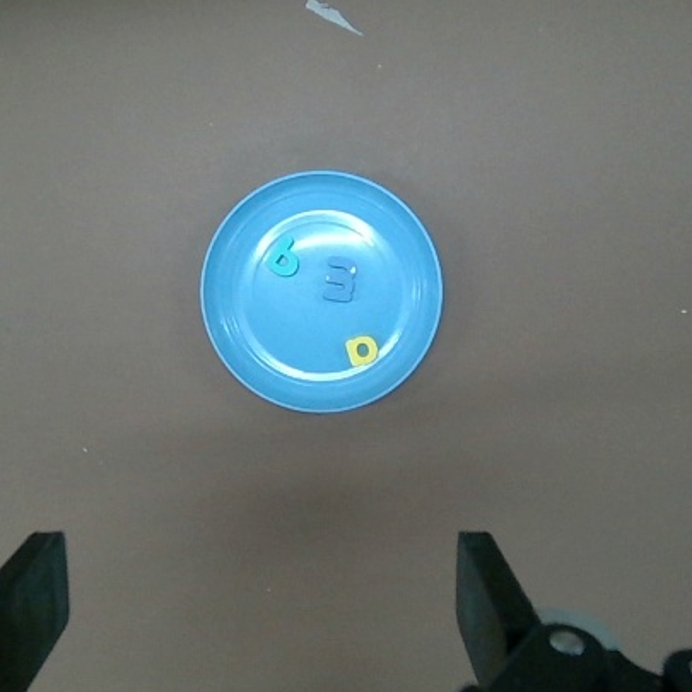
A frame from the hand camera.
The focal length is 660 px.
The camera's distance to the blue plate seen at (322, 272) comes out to 556 mm.
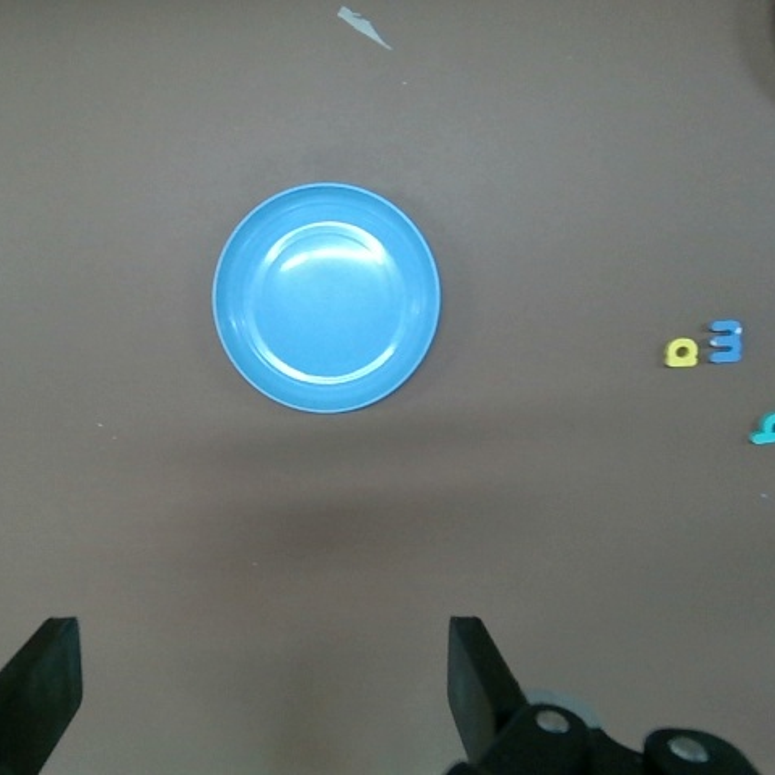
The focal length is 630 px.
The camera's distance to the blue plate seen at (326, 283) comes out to 556 mm.
